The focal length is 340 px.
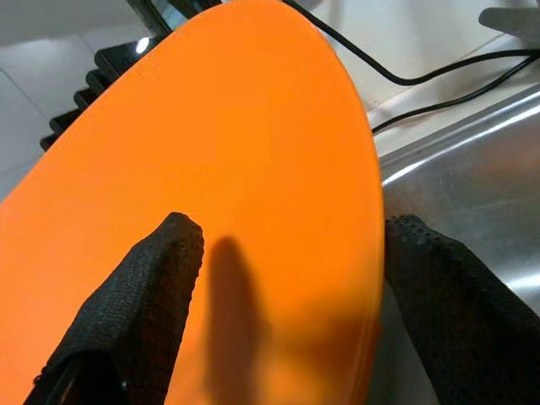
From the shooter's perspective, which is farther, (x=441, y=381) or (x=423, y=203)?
(x=423, y=203)

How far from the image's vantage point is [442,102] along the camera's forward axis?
369 mm

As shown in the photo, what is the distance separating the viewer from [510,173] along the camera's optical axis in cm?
29.2

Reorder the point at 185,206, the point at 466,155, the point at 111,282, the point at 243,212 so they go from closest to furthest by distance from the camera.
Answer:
the point at 111,282 → the point at 243,212 → the point at 185,206 → the point at 466,155

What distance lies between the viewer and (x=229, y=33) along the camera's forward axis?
15.0 cm

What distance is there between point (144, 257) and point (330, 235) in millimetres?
49

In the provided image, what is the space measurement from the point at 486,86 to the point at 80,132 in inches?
14.57

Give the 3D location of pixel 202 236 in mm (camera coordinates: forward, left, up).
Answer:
(95, 19, -11)

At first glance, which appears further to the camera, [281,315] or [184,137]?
[184,137]

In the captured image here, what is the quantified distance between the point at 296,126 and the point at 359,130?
0.026 meters

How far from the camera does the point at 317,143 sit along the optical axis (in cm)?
10.6

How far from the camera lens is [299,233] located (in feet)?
0.333

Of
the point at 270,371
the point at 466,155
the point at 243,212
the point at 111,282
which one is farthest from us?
the point at 466,155

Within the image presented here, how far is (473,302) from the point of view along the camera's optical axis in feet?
0.211

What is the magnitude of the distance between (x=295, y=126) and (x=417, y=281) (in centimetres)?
6.3

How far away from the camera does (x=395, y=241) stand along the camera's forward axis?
0.084 metres

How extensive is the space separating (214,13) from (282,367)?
15.4 cm

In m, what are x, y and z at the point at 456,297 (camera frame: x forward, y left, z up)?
(0.068, -0.038, -0.021)

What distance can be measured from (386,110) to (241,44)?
314 mm

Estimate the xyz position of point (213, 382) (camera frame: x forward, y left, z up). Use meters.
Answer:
(0.101, 0.017, -0.056)

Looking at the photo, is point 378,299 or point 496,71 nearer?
point 378,299

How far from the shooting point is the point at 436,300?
0.239 ft

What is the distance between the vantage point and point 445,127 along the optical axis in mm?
329
